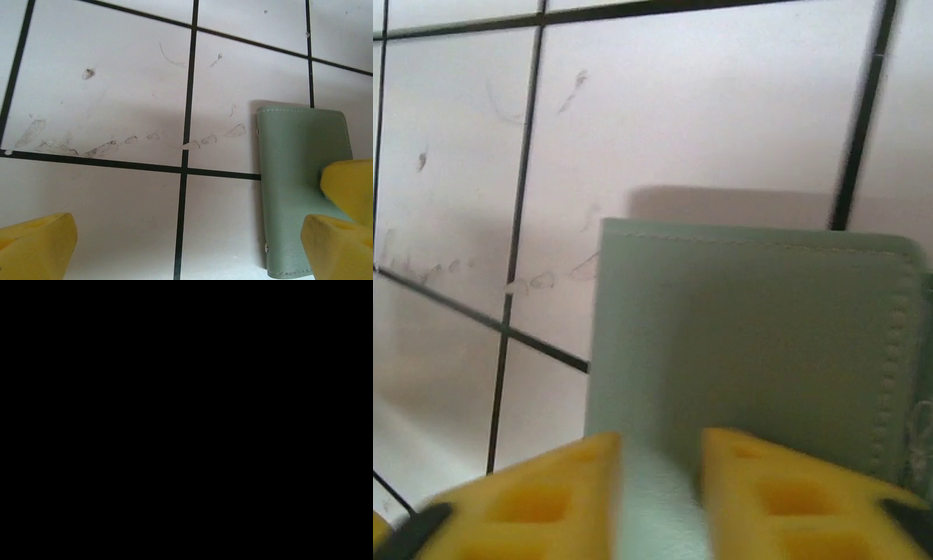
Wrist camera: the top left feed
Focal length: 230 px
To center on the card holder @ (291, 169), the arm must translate right.
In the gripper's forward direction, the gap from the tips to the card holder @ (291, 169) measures 5.1 centimeters.
